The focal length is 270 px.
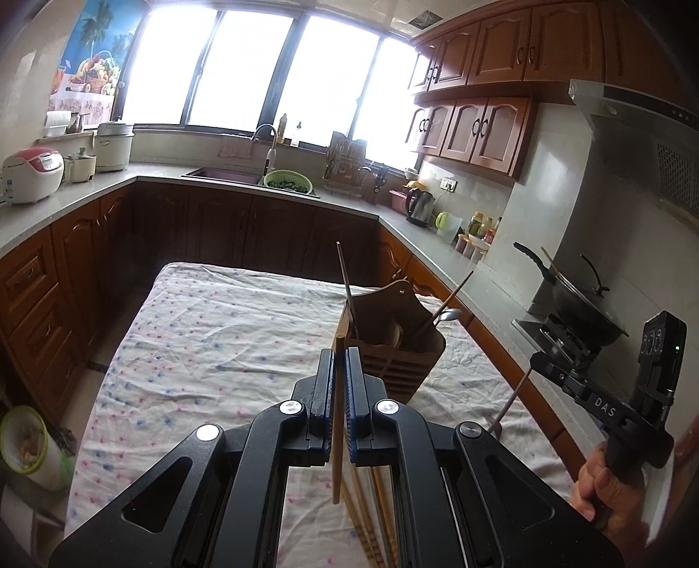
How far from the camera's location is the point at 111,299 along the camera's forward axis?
107.4cm

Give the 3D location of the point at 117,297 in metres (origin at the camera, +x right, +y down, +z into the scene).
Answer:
(-1.229, 0.059, 1.146)

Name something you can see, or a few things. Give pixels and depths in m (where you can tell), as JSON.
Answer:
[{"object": "sink", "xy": [223, 175]}, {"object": "metal spoon", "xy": [450, 315], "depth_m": 0.381}, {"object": "stove", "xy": [555, 339], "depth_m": 0.665}, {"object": "brown wooden utensil holder", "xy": [396, 350], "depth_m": 0.351}, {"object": "light wooden chopstick", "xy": [337, 459]}, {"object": "kettle", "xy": [422, 208], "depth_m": 1.603}]

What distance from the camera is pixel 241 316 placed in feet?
1.628

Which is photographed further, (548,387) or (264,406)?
(548,387)

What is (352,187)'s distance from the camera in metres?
1.787

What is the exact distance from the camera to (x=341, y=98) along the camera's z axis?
1768mm

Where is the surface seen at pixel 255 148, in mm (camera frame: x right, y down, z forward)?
(-567, -966, 1654)

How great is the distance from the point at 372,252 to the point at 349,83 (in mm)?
1441

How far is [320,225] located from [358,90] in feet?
4.255

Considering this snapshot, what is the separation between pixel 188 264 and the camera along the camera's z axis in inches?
23.21

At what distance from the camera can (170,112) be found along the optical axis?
4.918 feet

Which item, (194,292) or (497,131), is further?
(497,131)

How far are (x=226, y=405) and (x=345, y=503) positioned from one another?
200 millimetres

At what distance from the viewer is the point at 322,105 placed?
1774 millimetres

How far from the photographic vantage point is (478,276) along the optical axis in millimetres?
1023

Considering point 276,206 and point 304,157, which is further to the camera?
point 304,157

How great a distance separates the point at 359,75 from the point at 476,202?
4.537ft
